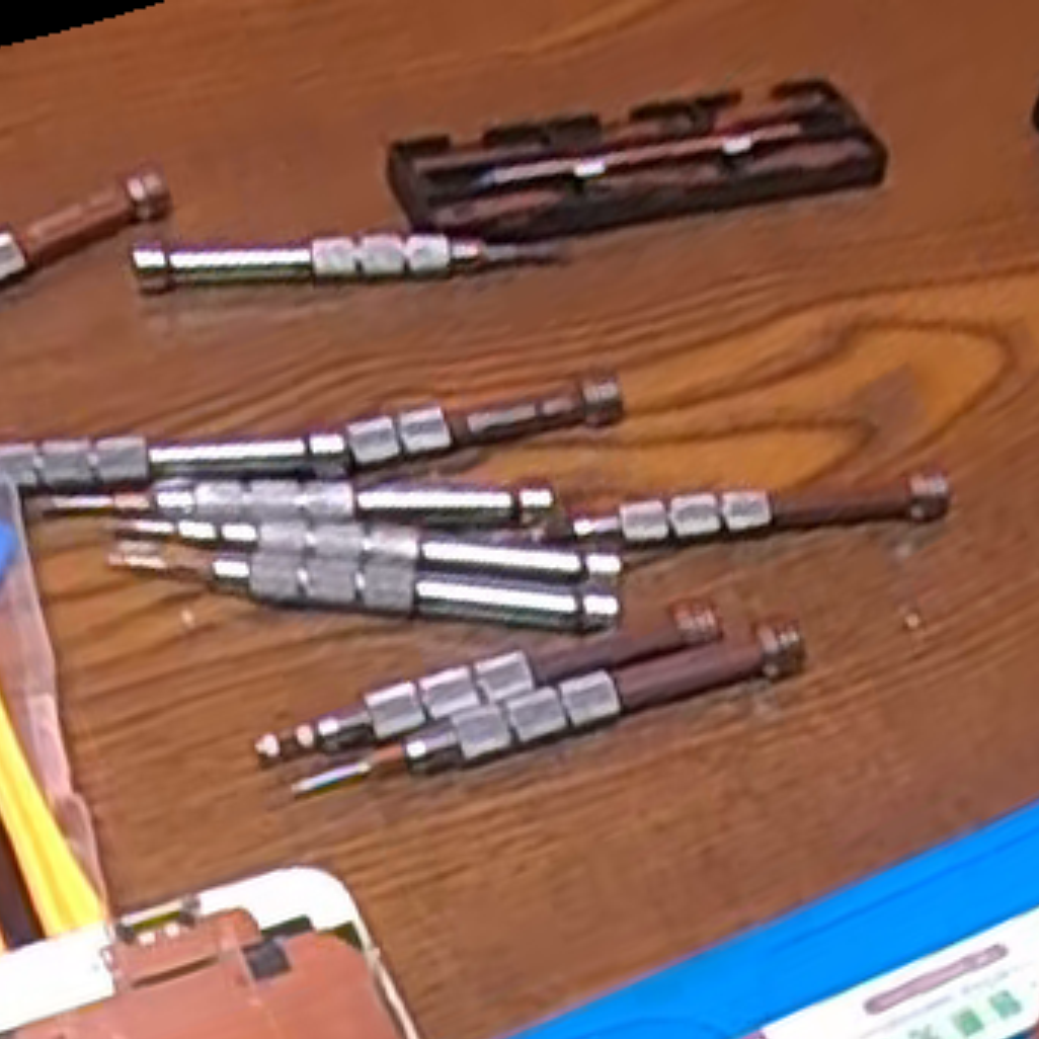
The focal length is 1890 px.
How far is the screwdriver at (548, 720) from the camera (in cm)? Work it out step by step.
Edge pixels: (289, 788), (804, 640)
Actual size across the view ≈ 10.4 cm
Apparent size = √((804 − 289)² + (788 − 640)²) = 536 px
Distance = focal length × actual size ÷ apparent size = 1890 × 10.4 ÷ 536 = 36.7 cm
